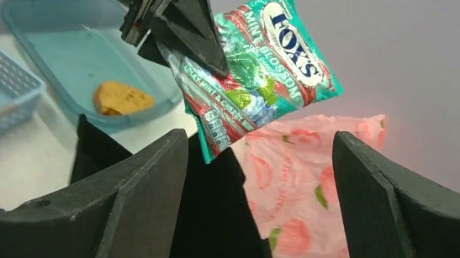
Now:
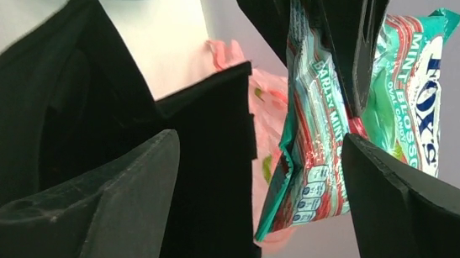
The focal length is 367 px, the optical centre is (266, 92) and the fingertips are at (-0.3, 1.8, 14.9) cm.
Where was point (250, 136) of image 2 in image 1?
[236, 166]
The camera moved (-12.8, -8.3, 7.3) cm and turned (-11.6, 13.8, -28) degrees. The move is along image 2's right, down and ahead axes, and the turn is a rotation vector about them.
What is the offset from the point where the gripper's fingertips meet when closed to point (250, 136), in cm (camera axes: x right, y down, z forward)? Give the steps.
Same point in image 1: (236, 166)
Lens distortion: small
Corrected for the turn = (236, 166) rotated by (11.6, -13.8, 28) degrees = (133, 50)
Parallax in x = 133 - 250 = -117 px
Pixels from centre = 133 - 266 = -133 px
Depth = (focal length * move right - pixels from centre * move ahead) / parallax = (367 * (-12.8) - (-133) * 7.3) / (-117) = (-4697.6 - (-970.9)) / (-117) = -3726.7 / (-117) = 31.9 cm
Right of the camera = (x - centre x) * depth / focal length = (250 - 266) * 31.9 / 367 = -1.4 cm
Down from the camera = (y - centre y) * depth / focal length = (136 - 92) * 31.9 / 367 = 3.8 cm
Offset = (right, down, depth) - fingertips = (-1.4, 3.8, 31.9) - (-0.3, 1.8, 14.9) = (-1.1, 2.0, 17.0) cm
Between the fingers? no
